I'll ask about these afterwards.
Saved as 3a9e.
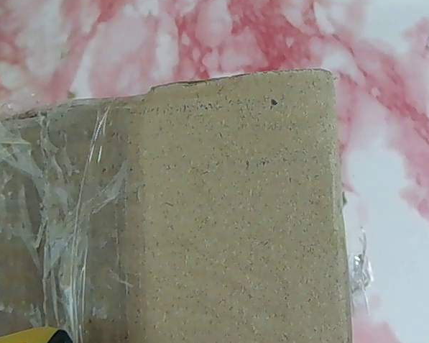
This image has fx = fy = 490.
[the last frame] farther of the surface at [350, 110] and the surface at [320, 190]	the surface at [350, 110]
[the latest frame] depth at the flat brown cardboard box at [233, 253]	95 mm
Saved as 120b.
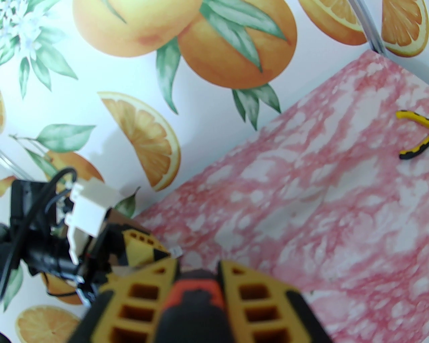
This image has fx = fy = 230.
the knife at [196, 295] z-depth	58 mm
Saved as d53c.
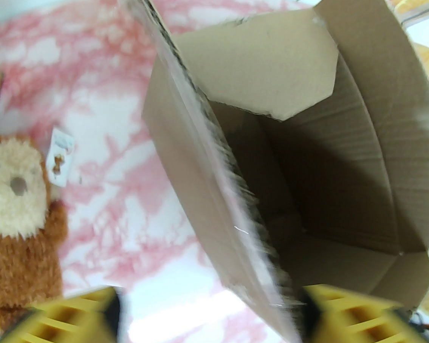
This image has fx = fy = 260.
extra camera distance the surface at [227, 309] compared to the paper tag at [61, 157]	68 mm
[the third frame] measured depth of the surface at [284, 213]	319 mm
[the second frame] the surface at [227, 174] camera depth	539 mm
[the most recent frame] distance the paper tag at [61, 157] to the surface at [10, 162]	81 mm
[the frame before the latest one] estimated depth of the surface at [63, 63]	444 mm
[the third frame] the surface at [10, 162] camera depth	143 mm
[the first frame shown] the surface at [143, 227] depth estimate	102 mm
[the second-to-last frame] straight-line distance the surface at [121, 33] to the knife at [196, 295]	510 mm
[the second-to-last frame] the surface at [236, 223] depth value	422 mm
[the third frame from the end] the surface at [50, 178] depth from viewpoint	111 mm
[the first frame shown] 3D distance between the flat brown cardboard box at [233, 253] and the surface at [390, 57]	202 mm
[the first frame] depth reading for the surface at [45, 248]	108 mm
